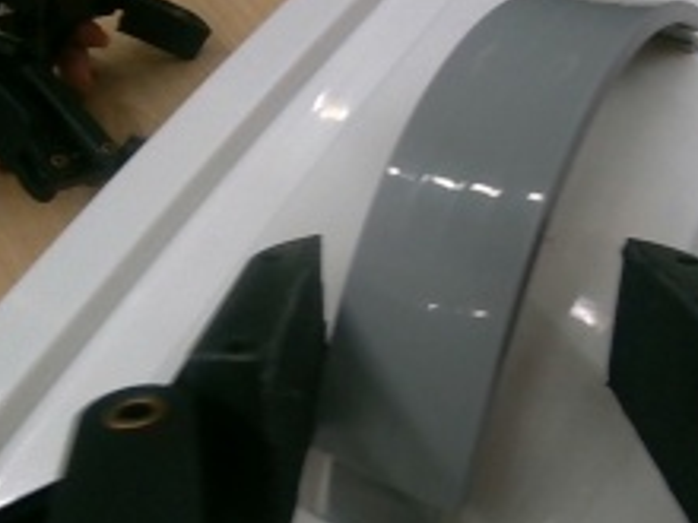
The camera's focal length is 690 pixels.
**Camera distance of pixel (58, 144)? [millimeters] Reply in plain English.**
In this image, the depth of pixel (58, 144) is roughly 261 mm.

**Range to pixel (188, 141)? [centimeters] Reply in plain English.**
Pixel (188, 141) is at a depth of 16.6 cm.

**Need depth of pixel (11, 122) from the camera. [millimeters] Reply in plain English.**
Pixel (11, 122) has a depth from the camera of 252 mm.

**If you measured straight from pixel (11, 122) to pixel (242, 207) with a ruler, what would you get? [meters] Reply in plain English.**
The real-world distance between pixel (11, 122) and pixel (242, 207) is approximately 0.136 m.

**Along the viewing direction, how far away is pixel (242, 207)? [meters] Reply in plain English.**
Measured from the camera, pixel (242, 207) is 0.161 m away.

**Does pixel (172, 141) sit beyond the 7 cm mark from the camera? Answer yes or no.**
Yes

